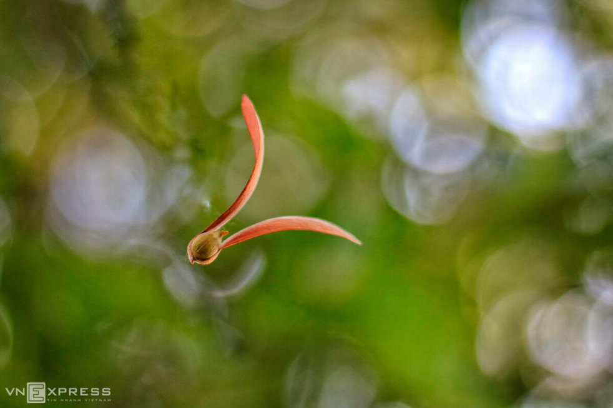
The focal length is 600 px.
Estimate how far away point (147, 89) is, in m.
0.413
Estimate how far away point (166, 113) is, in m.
0.414
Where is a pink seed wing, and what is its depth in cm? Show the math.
Location: (286, 227)
Edge pixels: (222, 243), (358, 239)
Size in the image = sqrt((358 - 222)^2 + (243 - 239)^2) = 136 px
True size: about 6.4 cm
Depth = focal length * true size / size in the image = 600 * 6.4 / 136 = 28.2 cm
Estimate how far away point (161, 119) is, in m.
0.408
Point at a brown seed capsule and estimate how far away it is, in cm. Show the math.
Location: (205, 247)
Edge pixels: (189, 260), (228, 231)
Size in the image = sqrt((228 - 189)^2 + (260 - 231)^2) = 49 px
True size: about 2.5 cm
Depth = focal length * true size / size in the image = 600 * 2.5 / 49 = 30.6 cm
